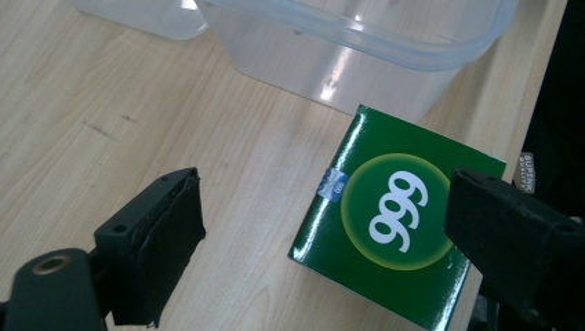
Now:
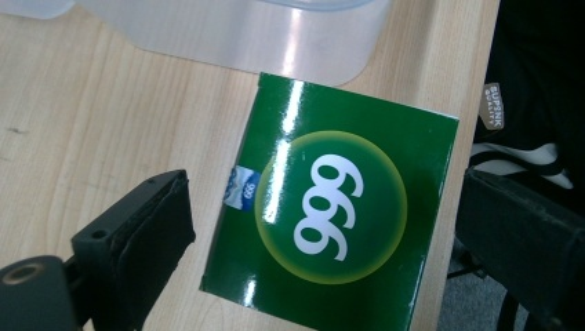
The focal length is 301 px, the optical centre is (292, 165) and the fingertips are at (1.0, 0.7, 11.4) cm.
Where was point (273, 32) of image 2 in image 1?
[353, 75]
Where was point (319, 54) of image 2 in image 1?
[387, 101]
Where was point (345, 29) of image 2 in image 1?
[415, 85]
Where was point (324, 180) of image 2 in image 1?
[398, 190]
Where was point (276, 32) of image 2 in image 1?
[355, 76]
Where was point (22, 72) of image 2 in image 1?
[143, 75]
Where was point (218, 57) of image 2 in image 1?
[303, 88]
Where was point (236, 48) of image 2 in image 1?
[319, 84]
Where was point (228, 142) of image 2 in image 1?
[299, 157]
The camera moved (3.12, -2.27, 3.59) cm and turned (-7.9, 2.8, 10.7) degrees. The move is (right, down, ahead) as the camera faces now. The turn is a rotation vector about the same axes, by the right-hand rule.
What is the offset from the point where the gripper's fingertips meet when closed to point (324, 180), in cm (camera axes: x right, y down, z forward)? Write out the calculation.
In image 1: (398, 190)
Lens distortion: small
With the camera's turn undone = (398, 190) rotated by (7.9, -2.8, -10.7) degrees = (381, 130)
Disparity in x = 381 − 324 = 57 px
Pixels from centre = 381 − 292 = 89 px
Depth = (focal length × move right − pixels from centre × move ahead) / disparity = (301 × 3.12 − 89 × 3.59) / 57 = (939.12 − 319.51) / 57 = 619.61 / 57 = 10.9 cm
Right of the camera = (x − centre x) × depth / focal length = (324 − 292) × 10.9 / 301 = 1.2 cm
Down from the camera = (y − centre y) × depth / focal length = (180 − 165) × 10.9 / 301 = 0.5 cm
Offset = (right, down, depth) − fingertips = (1.2, 0.5, 10.9) − (1.0, 0.7, 11.4) = (0.2, -0.2, -0.5) cm
Between the fingers? yes
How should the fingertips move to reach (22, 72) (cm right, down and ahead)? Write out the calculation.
In image 1: (143, 75)
Lens distortion: small
With the camera's turn undone = (143, 75) rotated by (7.9, -2.8, -10.7) degrees = (97, 58)
Disparity in x = 97 − 22 = 75 px
Pixels from centre = 97 − 292 = -195 px
Depth = (focal length × move right − pixels from centre × move ahead) / disparity = (301 × 3.12 − (-195) × 3.59) / 75 = (939.12 − (-700.05)) / 75 = 1639.17 / 75 = 21.9 cm
Right of the camera ≈ -19.9 cm
Down from the camera ≈ -6.9 cm
Offset = (right, down, depth) − fingertips = (-19.9, -6.9, 21.9) − (1.0, 0.7, 11.4) = (-20.9, -7.6, 10.5) cm
Between the fingers? no
